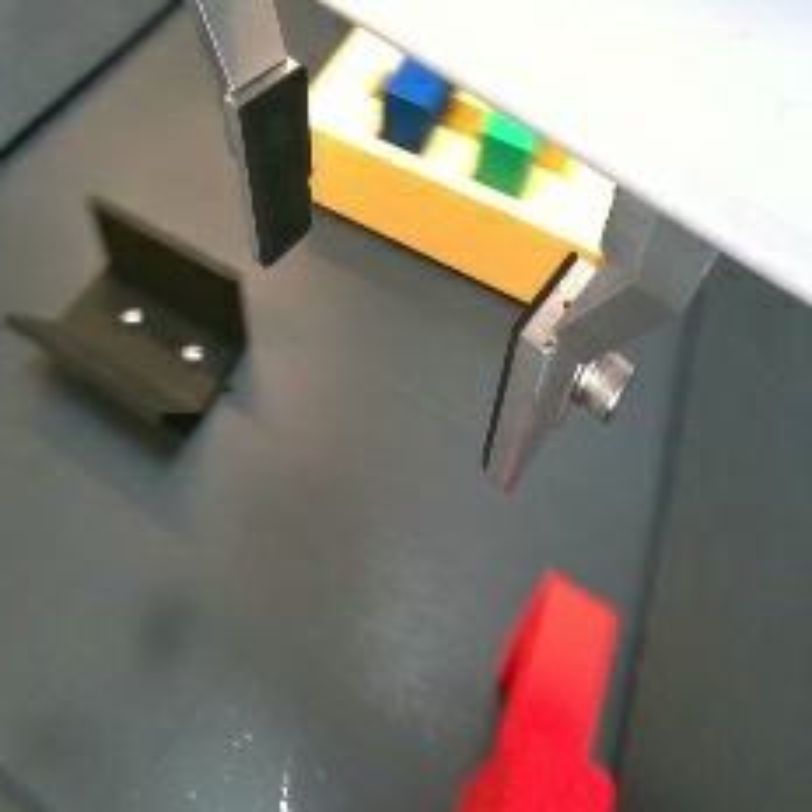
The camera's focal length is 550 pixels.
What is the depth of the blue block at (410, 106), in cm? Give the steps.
Actual size ≈ 3.4 cm
Edges: (387, 95), (434, 118)
Size in pixels = sqrt((434 - 387)^2 + (118 - 95)^2) = 52 px
Depth = focal length * actual size / size in pixels = 550 * 3.4 / 52 = 36.0 cm
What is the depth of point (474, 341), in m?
0.39
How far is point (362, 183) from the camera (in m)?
0.41
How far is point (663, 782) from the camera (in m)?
0.25
